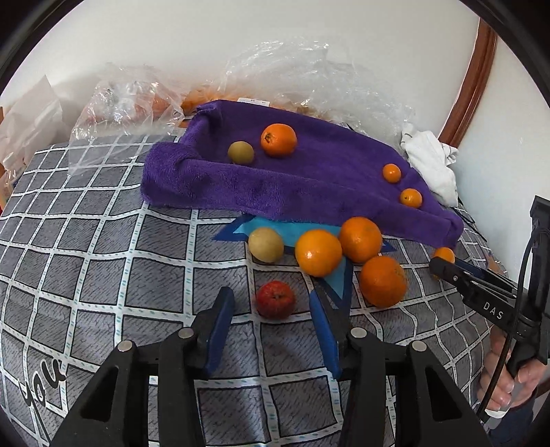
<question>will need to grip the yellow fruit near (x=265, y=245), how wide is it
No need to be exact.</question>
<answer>26 millimeters.</answer>
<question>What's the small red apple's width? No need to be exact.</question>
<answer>24 millimeters.</answer>
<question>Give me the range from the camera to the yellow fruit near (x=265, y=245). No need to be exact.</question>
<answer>139 millimeters.</answer>
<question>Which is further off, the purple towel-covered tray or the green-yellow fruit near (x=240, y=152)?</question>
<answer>The green-yellow fruit.</answer>
